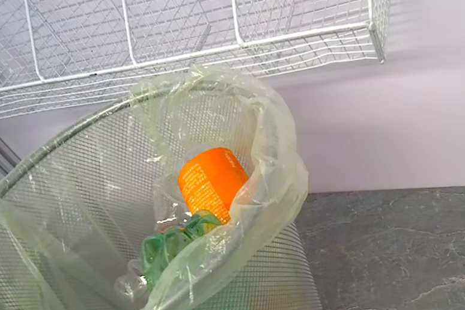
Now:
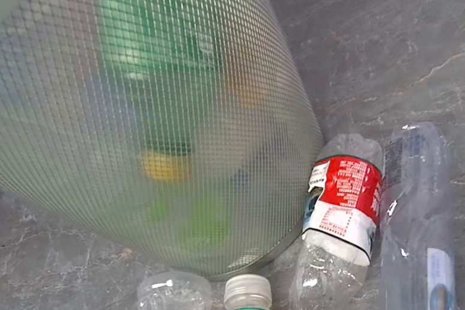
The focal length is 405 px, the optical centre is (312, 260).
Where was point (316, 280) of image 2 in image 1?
out of view
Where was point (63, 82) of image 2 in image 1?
out of view
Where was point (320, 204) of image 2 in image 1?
out of view
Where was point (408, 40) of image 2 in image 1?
[402, 266]
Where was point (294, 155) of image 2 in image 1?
out of view
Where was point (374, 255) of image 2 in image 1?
out of view
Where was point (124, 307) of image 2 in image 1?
out of view
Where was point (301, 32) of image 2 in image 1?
[316, 241]
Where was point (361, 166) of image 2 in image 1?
out of view
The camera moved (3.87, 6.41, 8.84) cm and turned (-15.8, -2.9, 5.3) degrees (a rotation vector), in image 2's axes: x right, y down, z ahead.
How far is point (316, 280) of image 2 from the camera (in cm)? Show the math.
Same point in image 1: out of view, so can't triangulate
Depth ≈ 31.7 cm
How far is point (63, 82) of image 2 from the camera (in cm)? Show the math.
Same point in image 1: out of view, so can't triangulate
Depth ≈ 18.5 cm
